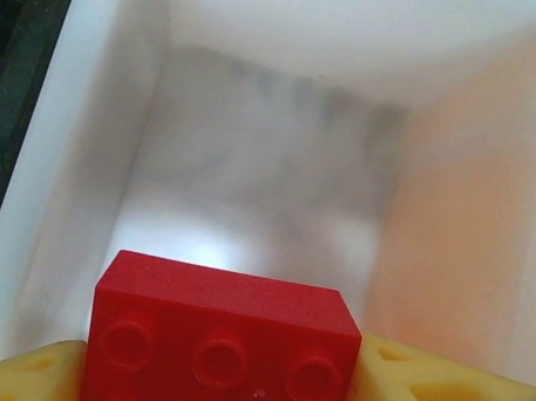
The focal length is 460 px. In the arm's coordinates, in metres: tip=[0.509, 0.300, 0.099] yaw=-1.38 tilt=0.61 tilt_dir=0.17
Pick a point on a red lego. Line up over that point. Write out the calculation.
Red lego: at (217, 367)
Where the gripper would land: (209, 359)
Gap right in the image ≈ 0.000 m
Gap up in the image ≈ 0.002 m
Image right, in the arm's axes = (cos(yaw), sin(yaw)) = (cos(-1.38), sin(-1.38)) = (0.190, -0.982)
Image up, in the arm's axes = (-sin(yaw), cos(yaw)) = (0.982, 0.190)
Move = gap right × image right + gap up × image up = 0.000 × (0.190, -0.982) + 0.002 × (0.982, 0.190) = (0.002, 0.000) m
Goal = tip + move = (0.509, 0.300) + (0.002, 0.000) = (0.511, 0.300) m
Length of the move = √(0.002² + 0.000²) = 0.002 m
Lined up before moving (within 0.02 m)? 0.002 < 0.02, so yes
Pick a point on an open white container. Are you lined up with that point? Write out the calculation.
Open white container: at (293, 8)
Where the gripper would land: (209, 359)
Gap right in the image ≈ 0.029 m
Gap up in the image ≈ 0.097 m
Image right, in the arm's axes = (cos(yaw), sin(yaw)) = (cos(-1.38), sin(-1.38)) = (0.190, -0.982)
Image up, in the arm's axes = (-sin(yaw), cos(yaw)) = (0.982, 0.190)
Move = gap right × image right + gap up × image up = 0.029 × (0.190, -0.982) + 0.097 × (0.982, 0.190) = (0.101, -0.010) m
Goal = tip + move = (0.509, 0.300) + (0.101, -0.010) = (0.610, 0.290) m
Length of the move = √(0.101² + (-0.010)²) = 0.101 m
Lined up (within 0.02 m)? 0.101 ≥ 0.02, so no
